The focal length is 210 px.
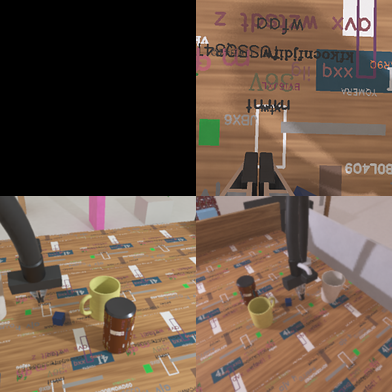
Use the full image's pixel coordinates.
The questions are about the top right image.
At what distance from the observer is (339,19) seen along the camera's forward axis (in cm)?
18.7

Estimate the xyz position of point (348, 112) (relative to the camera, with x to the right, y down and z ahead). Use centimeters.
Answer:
(4.3, 1.2, 18.2)

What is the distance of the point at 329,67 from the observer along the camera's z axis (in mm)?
182

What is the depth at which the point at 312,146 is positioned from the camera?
0.174 meters

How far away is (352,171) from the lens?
178 millimetres

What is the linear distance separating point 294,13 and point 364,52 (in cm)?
6.5

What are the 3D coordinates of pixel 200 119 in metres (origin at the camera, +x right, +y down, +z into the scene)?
(-0.074, 0.017, 0.160)

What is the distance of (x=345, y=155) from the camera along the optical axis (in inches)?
7.02

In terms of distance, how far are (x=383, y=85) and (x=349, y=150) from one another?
6.0 cm

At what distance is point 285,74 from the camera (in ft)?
0.575

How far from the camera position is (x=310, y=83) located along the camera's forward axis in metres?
0.178

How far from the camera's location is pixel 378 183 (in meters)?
0.181

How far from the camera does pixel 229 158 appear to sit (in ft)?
0.530

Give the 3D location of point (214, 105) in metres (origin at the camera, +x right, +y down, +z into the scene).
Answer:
(-0.063, 0.006, 0.163)
